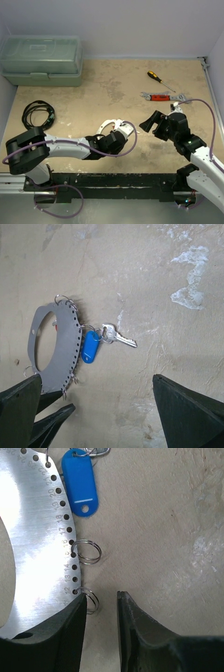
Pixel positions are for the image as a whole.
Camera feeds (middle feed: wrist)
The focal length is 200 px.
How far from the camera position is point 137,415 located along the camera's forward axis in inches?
9.50

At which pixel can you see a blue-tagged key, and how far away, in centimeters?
[90,348], 27.1 centimeters

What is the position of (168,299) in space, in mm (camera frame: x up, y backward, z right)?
(37, -213, 57)

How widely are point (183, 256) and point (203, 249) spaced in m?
0.018

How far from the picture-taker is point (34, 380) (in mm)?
129

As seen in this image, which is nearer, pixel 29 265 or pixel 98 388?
pixel 98 388

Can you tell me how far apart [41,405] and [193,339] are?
0.689 feet

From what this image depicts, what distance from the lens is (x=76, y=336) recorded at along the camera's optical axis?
27.7 centimetres

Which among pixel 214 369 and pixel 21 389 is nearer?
pixel 21 389

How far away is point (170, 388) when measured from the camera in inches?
4.59

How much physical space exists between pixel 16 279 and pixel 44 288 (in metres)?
0.091

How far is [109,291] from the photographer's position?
0.255 m

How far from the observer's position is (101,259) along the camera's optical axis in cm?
25.9

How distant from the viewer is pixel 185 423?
0.096 metres

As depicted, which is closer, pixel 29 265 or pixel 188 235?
pixel 188 235

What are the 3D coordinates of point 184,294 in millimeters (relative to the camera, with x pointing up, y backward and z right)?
(41, -203, 71)

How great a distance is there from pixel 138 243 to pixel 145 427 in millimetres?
210

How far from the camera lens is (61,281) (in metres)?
0.305
